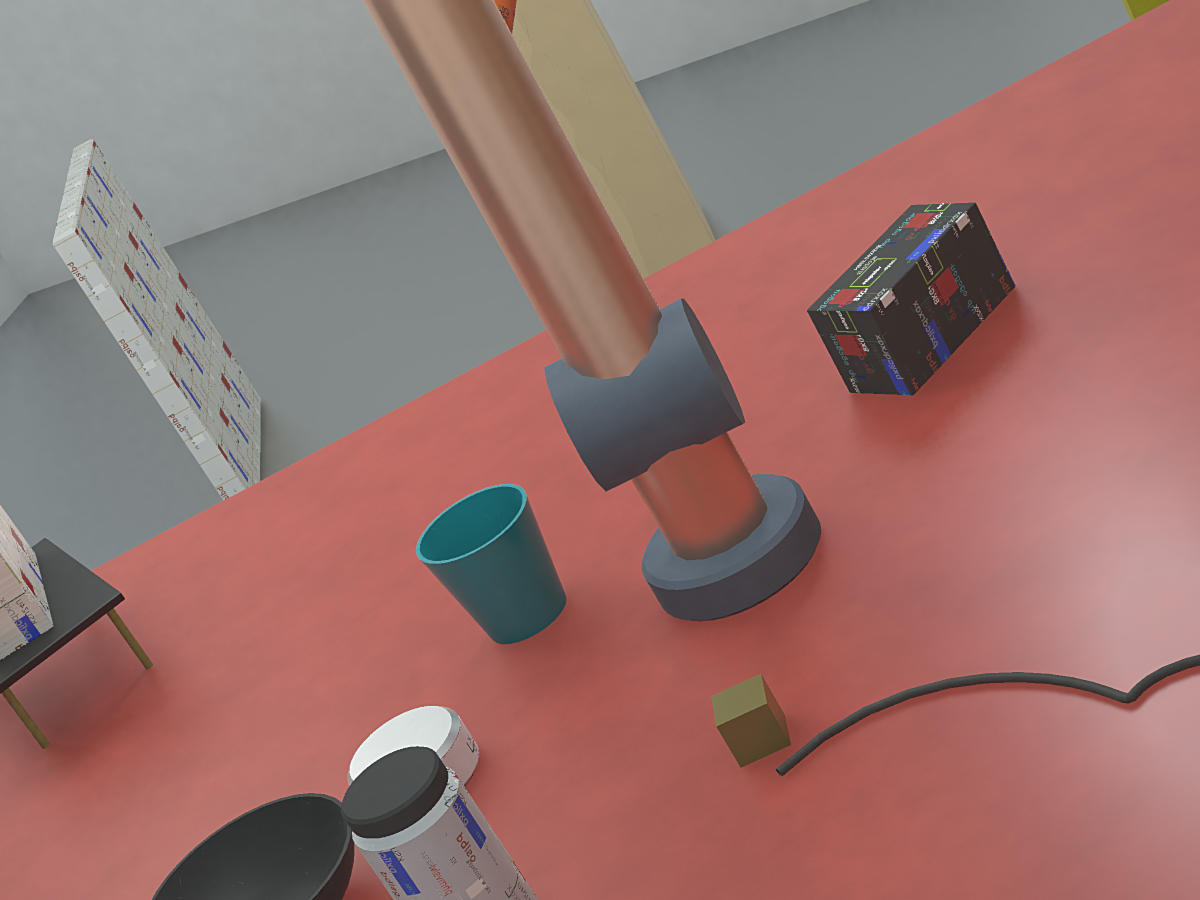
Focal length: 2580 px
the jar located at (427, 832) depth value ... 5 ft
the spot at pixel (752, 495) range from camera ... 6 ft
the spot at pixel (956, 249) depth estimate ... 6 ft
